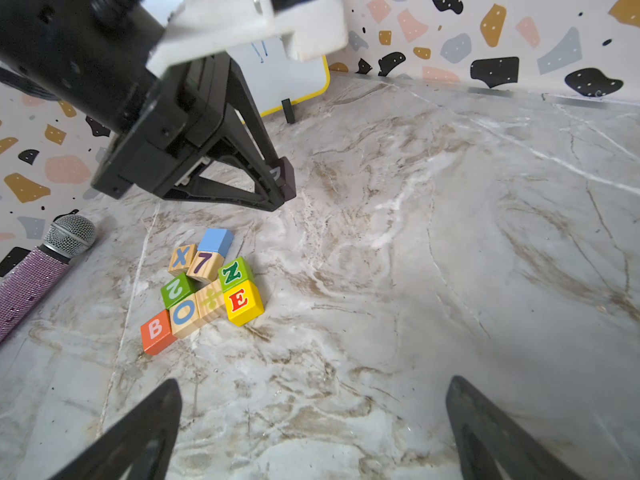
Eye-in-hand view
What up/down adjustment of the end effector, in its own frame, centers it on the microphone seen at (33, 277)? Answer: down 10.5 centimeters
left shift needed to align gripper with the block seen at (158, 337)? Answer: yes
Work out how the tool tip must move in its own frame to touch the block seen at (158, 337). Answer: left 15.2 centimeters; down 10.8 centimeters; forward 12.8 centimeters
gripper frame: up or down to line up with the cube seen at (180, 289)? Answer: down
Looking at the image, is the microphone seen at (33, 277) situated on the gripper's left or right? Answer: left
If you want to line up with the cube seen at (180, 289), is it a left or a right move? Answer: left
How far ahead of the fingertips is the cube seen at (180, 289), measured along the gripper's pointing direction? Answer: 16.7 centimeters
